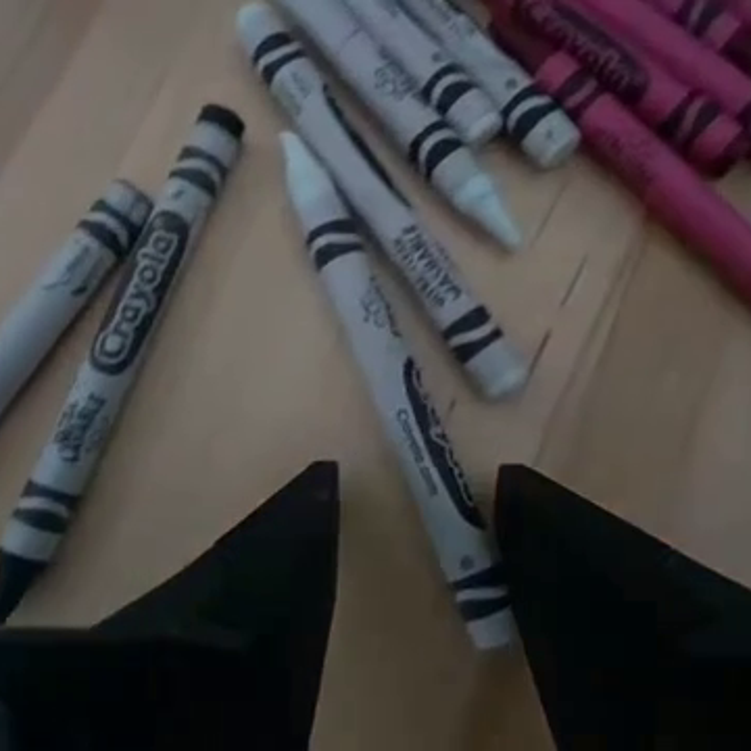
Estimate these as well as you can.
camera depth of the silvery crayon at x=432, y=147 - 12cm
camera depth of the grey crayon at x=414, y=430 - 11cm
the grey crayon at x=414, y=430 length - 9cm
